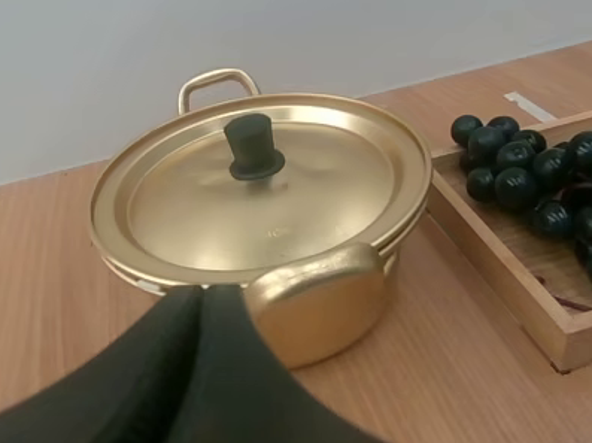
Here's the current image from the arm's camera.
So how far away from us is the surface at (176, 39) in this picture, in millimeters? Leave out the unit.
441
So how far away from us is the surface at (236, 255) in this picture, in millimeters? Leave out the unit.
244
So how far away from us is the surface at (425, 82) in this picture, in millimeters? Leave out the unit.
516
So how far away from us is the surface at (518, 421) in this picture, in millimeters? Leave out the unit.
248
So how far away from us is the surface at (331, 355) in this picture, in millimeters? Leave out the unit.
287
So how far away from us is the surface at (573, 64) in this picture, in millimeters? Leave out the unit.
506
